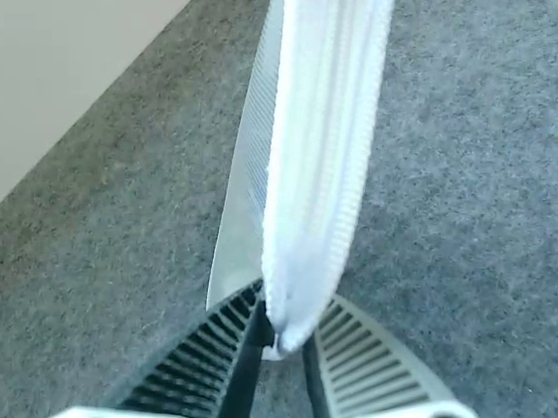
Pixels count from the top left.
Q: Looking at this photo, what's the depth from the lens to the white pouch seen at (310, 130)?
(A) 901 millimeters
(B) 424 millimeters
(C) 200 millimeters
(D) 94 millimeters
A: D
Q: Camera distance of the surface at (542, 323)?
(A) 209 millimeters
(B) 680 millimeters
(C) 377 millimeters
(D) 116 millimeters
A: A
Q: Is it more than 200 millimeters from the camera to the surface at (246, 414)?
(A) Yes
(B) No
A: B
